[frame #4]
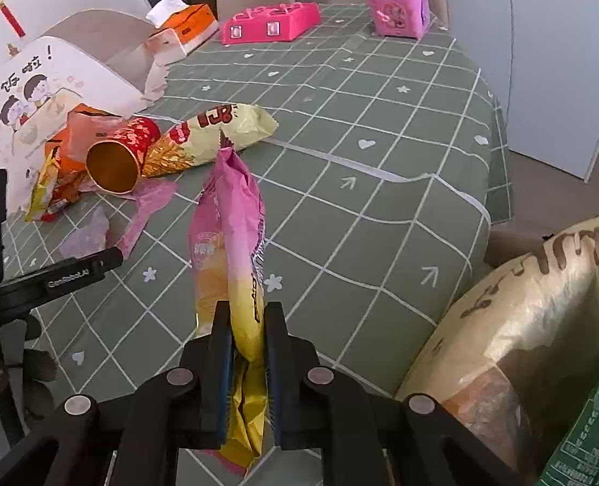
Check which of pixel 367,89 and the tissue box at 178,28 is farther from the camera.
the tissue box at 178,28
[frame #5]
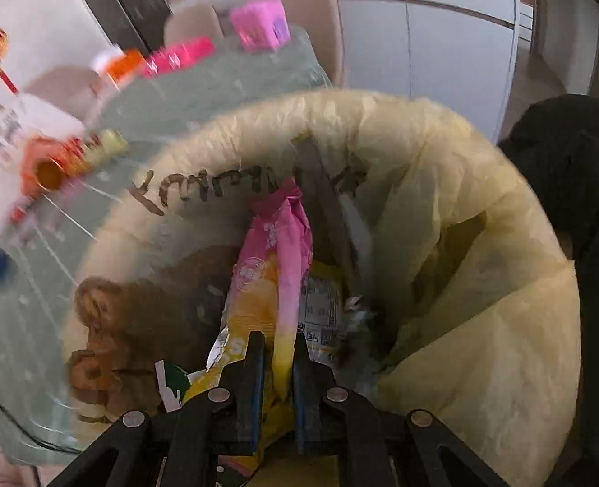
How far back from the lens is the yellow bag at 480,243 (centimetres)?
roughly 9.5 centimetres
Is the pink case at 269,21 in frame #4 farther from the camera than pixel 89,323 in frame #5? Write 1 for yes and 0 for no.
1
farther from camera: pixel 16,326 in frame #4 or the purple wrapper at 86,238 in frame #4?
the purple wrapper at 86,238 in frame #4
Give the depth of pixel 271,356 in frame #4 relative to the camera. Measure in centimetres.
roughly 8.7 centimetres
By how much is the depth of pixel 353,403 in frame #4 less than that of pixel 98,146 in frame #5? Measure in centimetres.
19.6 centimetres
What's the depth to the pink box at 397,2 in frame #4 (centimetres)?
roughly 33.8 centimetres
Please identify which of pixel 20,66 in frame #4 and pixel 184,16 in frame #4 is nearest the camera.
pixel 20,66 in frame #4
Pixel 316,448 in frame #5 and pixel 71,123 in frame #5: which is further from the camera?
pixel 71,123 in frame #5
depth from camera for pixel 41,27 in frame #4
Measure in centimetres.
roughly 116.4 centimetres
